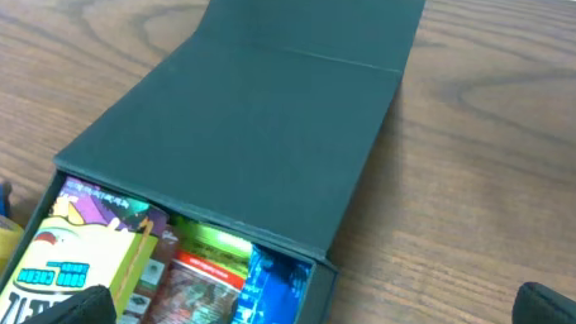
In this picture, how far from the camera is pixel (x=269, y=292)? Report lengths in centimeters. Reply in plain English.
It's roughly 26.8cm from the lens.

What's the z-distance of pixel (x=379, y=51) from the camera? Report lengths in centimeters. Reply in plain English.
I'd estimate 34.7cm.

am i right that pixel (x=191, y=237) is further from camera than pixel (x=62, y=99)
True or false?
False

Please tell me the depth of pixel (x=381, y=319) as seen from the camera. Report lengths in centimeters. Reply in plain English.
Approximately 28.0cm.

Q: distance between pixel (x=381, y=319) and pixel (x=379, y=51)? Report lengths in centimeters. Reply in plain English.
Around 21.5cm, point to point.

